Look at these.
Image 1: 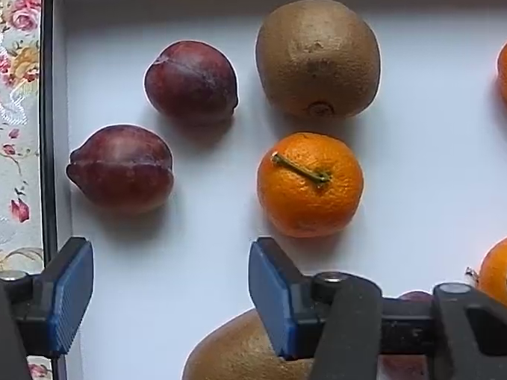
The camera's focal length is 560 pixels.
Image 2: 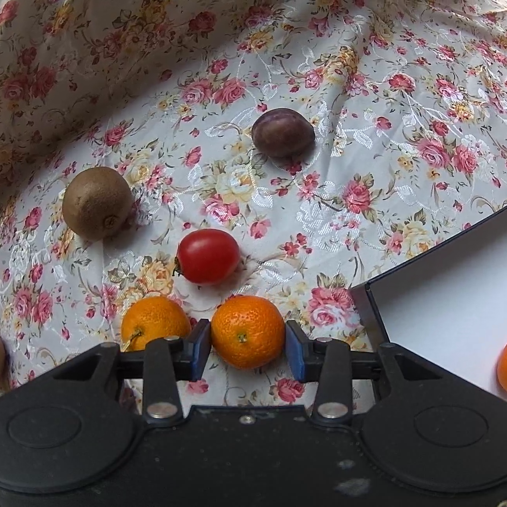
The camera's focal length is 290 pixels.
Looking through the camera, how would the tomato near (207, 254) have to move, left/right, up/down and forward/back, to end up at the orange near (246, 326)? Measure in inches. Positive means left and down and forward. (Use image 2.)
-0.9, 1.3, -1.5

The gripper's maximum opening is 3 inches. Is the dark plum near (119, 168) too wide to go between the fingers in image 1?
No.

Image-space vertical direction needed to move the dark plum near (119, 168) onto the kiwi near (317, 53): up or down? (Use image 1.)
up

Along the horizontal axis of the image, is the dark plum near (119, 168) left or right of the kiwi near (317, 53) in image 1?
left

